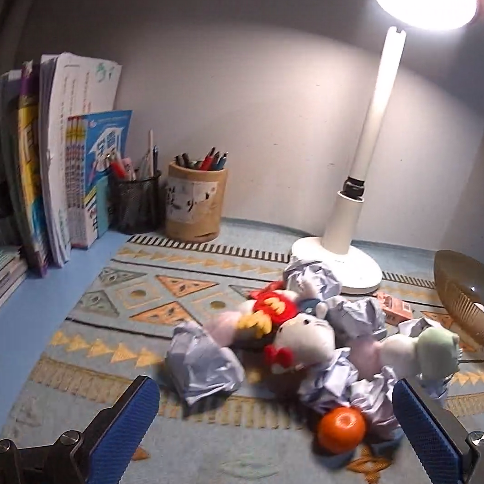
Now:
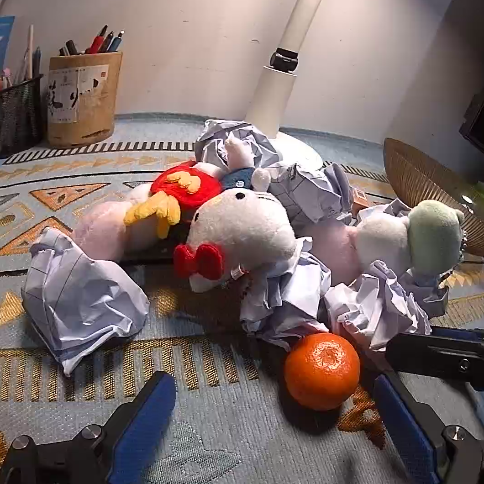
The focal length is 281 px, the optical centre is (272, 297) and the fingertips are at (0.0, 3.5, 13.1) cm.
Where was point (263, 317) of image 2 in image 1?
[310, 393]
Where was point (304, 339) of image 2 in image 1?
[333, 409]
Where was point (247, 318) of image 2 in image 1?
[301, 392]
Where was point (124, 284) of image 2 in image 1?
[233, 362]
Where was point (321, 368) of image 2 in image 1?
[339, 426]
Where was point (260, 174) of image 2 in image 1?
[320, 307]
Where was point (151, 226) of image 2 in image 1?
[253, 332]
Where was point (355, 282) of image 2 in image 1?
[374, 379]
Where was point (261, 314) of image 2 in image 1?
[310, 391]
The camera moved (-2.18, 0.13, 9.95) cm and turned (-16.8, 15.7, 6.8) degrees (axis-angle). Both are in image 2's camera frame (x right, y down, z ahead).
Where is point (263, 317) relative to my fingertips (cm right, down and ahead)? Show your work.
In image 1: (310, 393)
Lens distortion: too large to triangulate
Estimated depth ≈ 13.3 cm
Right of the camera = (x − centre x) × depth / focal length = (263 − 272) × 13.3 / 281 = -0.4 cm
Down from the camera = (y − centre y) × depth / focal length = (317 − 297) × 13.3 / 281 = 0.9 cm
Offset = (right, down, depth) − fingertips = (-0.4, 0.9, 13.3) − (0.0, 3.5, 13.1) = (-0.4, -2.6, 0.2) cm
Would the fingertips close on that exact spot? no
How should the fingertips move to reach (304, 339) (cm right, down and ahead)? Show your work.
In image 1: (333, 409)
Lens distortion: too large to triangulate
Estimated depth ≈ 13.8 cm
Right of the camera = (x − centre x) × depth / focal length = (304 − 272) × 13.8 / 281 = 1.6 cm
Down from the camera = (y − centre y) × depth / focal length = (339 − 297) × 13.8 / 281 = 2.1 cm
Offset = (right, down, depth) − fingertips = (1.6, 2.1, 13.8) − (0.0, 3.5, 13.1) = (1.6, -1.4, 0.7) cm
Would the fingertips close on that exact spot? maybe
